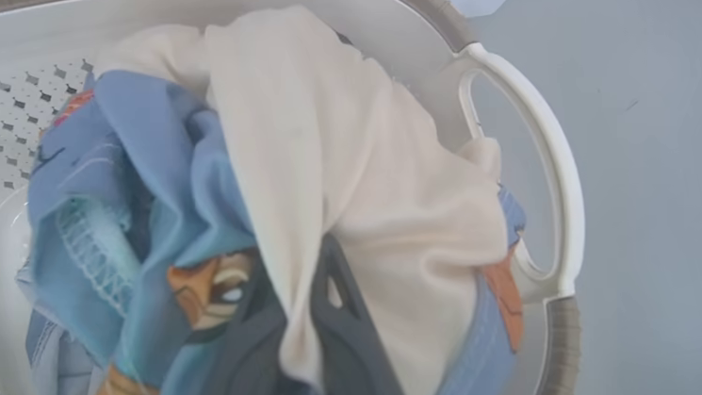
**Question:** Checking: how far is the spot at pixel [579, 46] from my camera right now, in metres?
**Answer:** Approximately 0.40 m.

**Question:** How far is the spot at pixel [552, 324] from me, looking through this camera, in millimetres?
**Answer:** Approximately 185 mm.

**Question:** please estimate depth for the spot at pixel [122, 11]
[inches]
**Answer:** Approximately 7 in.

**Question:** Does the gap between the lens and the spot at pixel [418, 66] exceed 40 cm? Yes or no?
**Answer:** No.

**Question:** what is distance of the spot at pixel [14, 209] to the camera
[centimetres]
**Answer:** Approximately 25 cm.

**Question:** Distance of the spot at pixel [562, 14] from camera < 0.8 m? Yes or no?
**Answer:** Yes.

